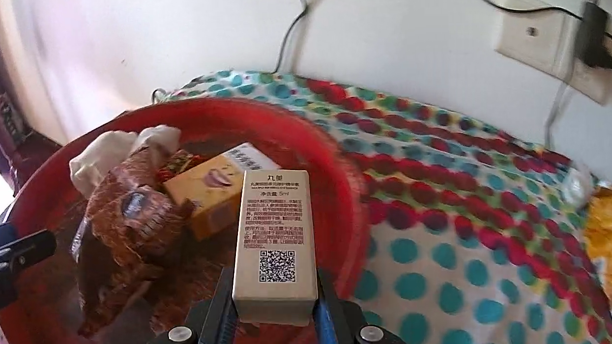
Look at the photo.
Query: I'm wondering whether the small beige box at pixel (274, 288) is less wide than 6 centimeters. True or false?
Result: True
